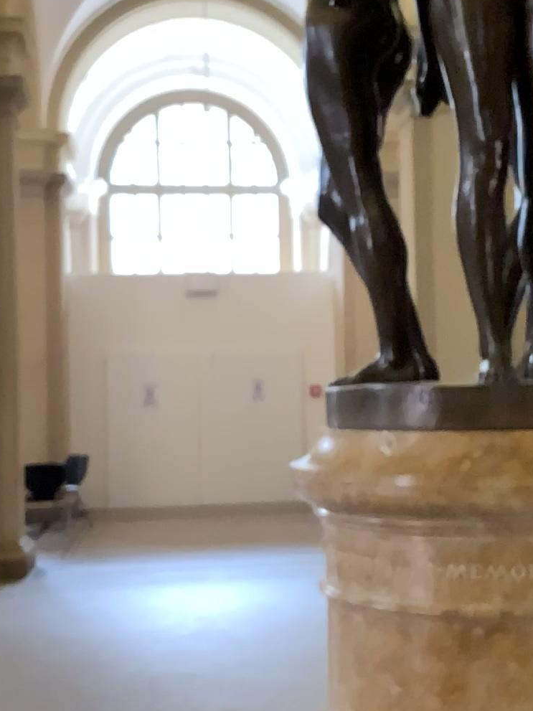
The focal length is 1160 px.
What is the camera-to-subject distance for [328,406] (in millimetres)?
1560

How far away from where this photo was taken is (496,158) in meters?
1.46

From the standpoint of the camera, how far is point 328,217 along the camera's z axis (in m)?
1.64

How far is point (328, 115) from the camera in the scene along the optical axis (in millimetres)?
1592

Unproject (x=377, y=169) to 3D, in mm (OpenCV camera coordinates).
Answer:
(156, -262, 1622)

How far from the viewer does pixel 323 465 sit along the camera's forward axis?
4.85ft

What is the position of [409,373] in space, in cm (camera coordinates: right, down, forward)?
(20, 3, 164)

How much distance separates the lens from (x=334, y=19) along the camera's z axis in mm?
1511

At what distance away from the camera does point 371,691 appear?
4.81ft

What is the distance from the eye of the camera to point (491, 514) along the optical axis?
4.54ft

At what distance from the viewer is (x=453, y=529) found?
1.40 m
